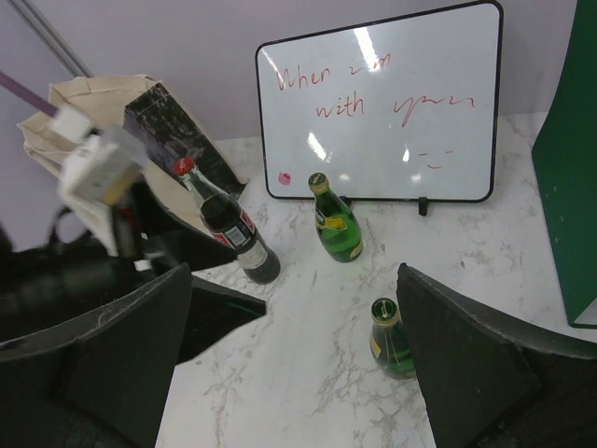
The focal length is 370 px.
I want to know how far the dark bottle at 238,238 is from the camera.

55.2 centimeters

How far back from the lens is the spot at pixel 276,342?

59.0 centimeters

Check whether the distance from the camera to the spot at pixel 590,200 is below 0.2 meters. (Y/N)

N

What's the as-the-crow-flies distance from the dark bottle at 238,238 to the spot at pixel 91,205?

33.3 centimeters

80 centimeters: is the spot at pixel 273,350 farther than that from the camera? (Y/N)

N

